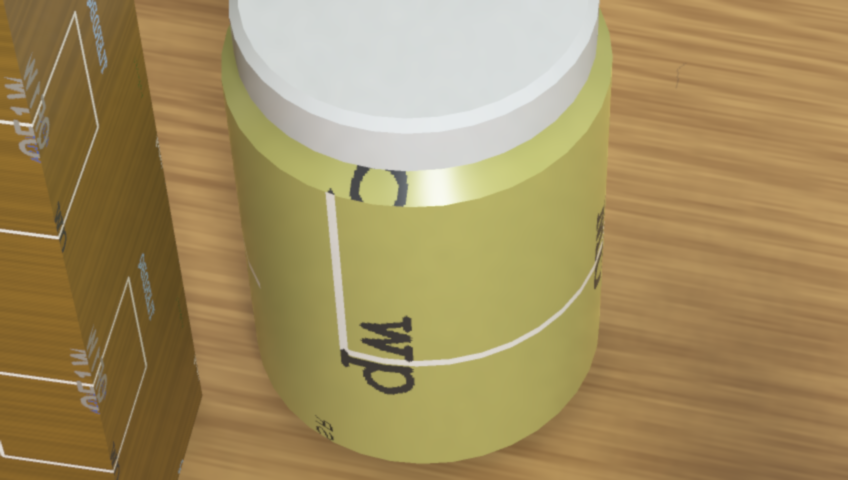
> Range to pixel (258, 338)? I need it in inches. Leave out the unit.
21.6
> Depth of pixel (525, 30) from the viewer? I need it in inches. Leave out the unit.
18.4
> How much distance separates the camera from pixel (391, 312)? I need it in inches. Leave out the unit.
19.4
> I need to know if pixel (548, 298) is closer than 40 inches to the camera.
Yes.
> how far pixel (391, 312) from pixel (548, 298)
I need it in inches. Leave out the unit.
1.4
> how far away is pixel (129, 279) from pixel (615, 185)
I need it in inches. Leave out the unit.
6.2
